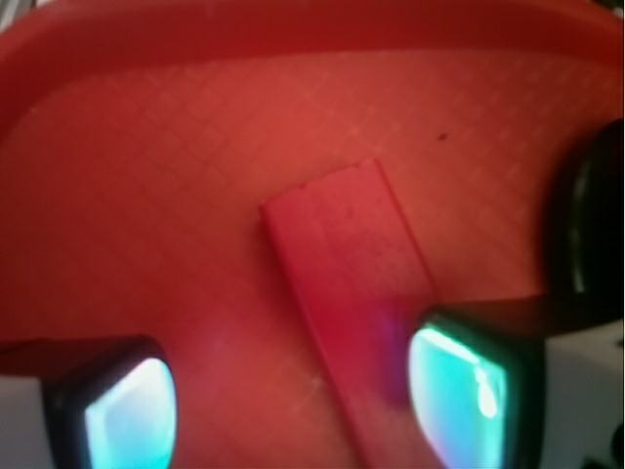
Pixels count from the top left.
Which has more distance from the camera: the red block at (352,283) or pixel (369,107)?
pixel (369,107)
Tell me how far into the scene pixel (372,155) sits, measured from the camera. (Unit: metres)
0.090
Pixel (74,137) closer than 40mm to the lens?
Nope.
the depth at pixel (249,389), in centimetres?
7.9
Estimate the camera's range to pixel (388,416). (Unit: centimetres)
6.7
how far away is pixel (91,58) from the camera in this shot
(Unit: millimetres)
85
